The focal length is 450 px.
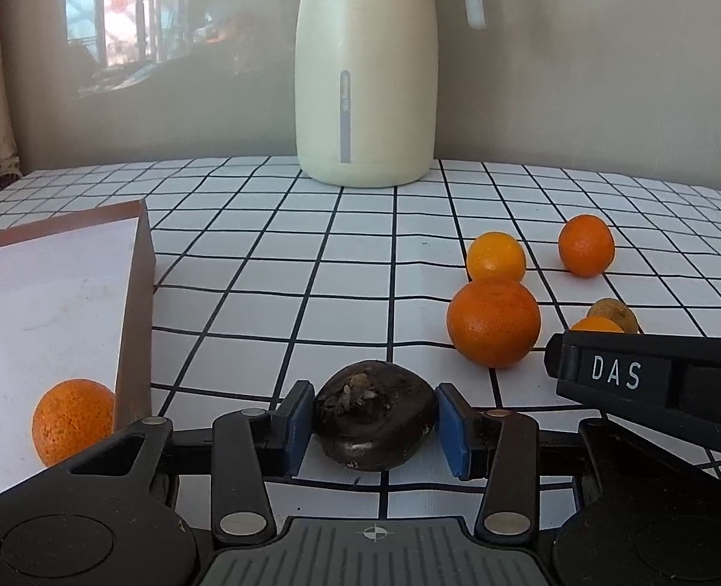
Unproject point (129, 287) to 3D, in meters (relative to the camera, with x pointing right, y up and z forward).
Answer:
(-0.100, 0.002, 0.177)

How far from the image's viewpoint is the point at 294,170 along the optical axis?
1.420 feet

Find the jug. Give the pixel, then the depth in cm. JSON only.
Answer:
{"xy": [367, 44], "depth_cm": 32.0}

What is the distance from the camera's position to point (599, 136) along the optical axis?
1.490 ft

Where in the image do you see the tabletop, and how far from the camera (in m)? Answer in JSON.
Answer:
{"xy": [352, 255], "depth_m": 0.284}

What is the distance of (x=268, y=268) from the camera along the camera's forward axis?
0.272m

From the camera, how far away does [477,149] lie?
481mm

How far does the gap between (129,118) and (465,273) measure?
0.479 metres

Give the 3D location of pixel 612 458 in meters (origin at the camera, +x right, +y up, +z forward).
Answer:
(0.049, -0.033, 0.074)

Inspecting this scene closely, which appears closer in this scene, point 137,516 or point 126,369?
point 137,516

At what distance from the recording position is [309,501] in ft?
0.459

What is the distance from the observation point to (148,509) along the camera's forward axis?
61 millimetres

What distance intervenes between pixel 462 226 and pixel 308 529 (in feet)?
0.942

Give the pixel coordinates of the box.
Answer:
(135, 327)

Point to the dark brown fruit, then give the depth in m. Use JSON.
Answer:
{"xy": [374, 422], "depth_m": 0.128}

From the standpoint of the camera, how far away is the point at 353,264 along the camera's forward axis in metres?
0.276

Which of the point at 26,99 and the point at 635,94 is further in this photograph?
the point at 26,99

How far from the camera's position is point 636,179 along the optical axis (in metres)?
0.443

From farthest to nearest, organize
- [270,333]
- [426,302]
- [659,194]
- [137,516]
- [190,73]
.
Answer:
1. [190,73]
2. [659,194]
3. [426,302]
4. [270,333]
5. [137,516]

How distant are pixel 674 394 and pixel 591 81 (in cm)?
48.1

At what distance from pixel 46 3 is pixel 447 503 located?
2.329ft
